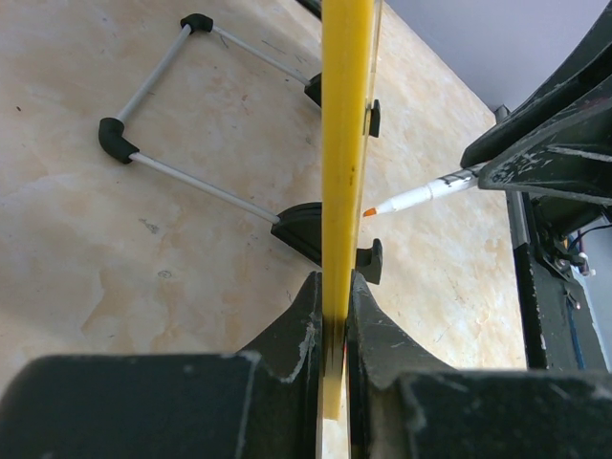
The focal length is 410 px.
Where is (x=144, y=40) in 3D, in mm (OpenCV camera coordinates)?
(-102, -120, 269)

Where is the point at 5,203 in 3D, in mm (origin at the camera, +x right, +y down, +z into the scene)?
(-120, -11, 172)

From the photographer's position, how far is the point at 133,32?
10.51 inches

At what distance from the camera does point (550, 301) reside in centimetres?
43.1

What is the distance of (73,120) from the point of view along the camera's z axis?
0.21 meters

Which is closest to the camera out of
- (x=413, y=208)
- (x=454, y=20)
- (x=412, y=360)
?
(x=412, y=360)

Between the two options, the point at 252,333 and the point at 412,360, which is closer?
the point at 412,360

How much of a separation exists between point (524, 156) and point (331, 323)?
14.6 cm

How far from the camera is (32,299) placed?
16.1 centimetres

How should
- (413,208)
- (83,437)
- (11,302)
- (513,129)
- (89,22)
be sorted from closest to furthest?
(83,437) < (11,302) < (513,129) < (89,22) < (413,208)

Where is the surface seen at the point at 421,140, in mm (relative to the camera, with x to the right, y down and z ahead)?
(130, -101, 456)

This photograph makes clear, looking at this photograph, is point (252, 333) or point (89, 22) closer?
point (252, 333)

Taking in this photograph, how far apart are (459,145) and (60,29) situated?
0.44 meters

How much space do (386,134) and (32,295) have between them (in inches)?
13.06

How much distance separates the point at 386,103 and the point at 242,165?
24.5 cm

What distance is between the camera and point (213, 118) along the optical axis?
27.1cm

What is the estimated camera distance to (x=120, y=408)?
1.34 inches

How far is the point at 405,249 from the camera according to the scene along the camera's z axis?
1.067ft

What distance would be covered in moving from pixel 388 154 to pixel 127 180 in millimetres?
251

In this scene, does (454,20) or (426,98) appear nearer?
(426,98)

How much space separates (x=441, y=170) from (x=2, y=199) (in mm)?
387

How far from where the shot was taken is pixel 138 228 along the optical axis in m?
0.20

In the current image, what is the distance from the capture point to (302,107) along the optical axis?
34.2cm
